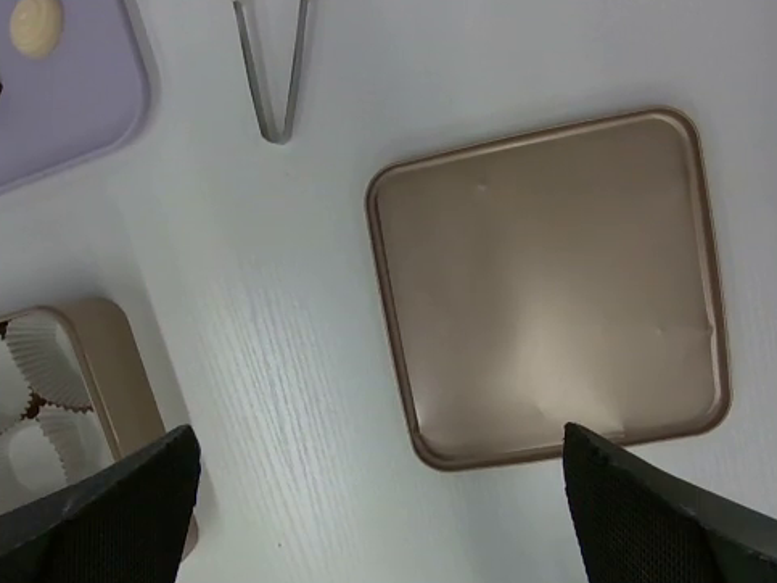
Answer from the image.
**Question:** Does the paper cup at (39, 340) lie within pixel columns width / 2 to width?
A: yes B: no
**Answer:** B

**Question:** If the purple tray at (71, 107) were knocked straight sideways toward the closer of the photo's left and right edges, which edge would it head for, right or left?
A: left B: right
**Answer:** A

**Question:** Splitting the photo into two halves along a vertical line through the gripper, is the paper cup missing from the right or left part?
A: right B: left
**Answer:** A

